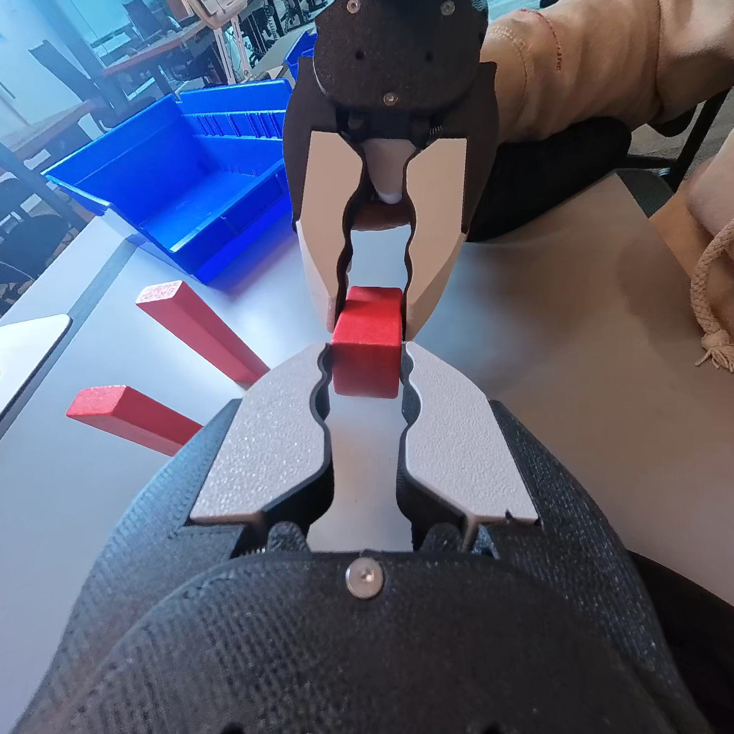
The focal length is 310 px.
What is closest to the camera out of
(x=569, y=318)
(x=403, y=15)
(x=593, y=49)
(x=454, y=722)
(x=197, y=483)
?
(x=454, y=722)

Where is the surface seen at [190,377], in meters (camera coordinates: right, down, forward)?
(-0.152, 0.009, 0.265)

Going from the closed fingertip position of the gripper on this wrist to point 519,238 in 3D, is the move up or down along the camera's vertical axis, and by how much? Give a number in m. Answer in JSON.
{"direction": "up", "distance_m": 0.094}

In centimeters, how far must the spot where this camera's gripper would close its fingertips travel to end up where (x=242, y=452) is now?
8.0

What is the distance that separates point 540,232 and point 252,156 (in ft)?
1.29

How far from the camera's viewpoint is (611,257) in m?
0.21

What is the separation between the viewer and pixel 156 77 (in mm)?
2455

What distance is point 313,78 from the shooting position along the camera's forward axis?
0.14 m

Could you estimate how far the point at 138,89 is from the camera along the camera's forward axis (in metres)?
3.21

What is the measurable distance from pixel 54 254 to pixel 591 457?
2.51 m

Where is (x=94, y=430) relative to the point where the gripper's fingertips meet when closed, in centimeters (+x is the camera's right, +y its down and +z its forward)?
(-23.2, 6.3, 11.8)

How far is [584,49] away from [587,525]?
0.33m

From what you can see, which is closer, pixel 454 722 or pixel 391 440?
pixel 454 722

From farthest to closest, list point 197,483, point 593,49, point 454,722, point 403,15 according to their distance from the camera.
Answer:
point 593,49, point 403,15, point 197,483, point 454,722

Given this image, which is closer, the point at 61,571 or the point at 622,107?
the point at 61,571

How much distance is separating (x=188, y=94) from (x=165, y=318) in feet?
1.43

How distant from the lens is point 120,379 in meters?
0.29

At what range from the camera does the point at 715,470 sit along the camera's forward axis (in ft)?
0.45

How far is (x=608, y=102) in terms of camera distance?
251 mm

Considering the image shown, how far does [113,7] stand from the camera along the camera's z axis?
388.9 cm

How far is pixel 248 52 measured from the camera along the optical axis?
3.69 m

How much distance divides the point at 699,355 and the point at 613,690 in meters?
0.20

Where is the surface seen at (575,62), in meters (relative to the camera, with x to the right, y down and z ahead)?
(0.149, -0.217, 0.220)

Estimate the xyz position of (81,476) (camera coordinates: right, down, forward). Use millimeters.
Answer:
(-221, 85, 238)

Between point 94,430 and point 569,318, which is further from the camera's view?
point 94,430

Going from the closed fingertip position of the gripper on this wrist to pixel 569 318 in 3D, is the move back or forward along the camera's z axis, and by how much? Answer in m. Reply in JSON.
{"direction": "forward", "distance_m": 0.053}
